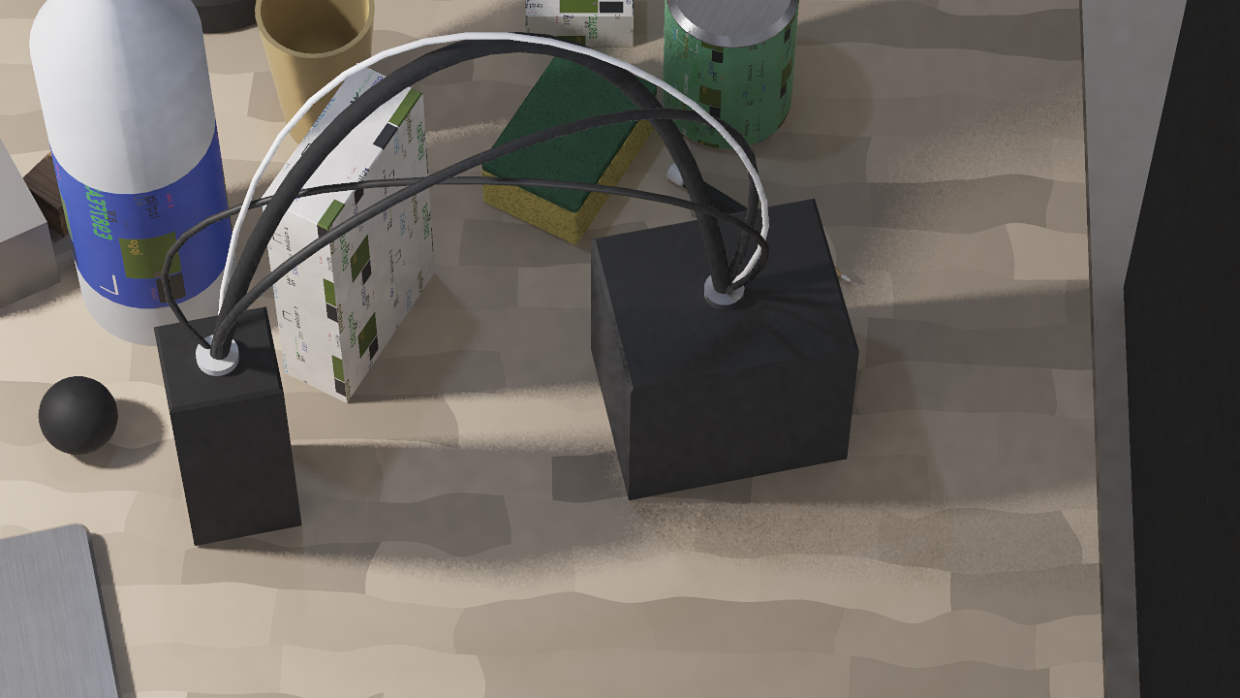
Estimate how far from the lens the box at (583, 20) is.
A) 3.8 ft B) 2.0 ft C) 7.4 ft
-> C)
Estimate how far from the lens the cup at (312, 49) is.
A) 15.9 ft B) 34.6 ft C) 7.3 ft
-> C)
Estimate how far from the lens the can at (730, 64) is.
A) 7.1 ft B) 10.7 ft
-> A)
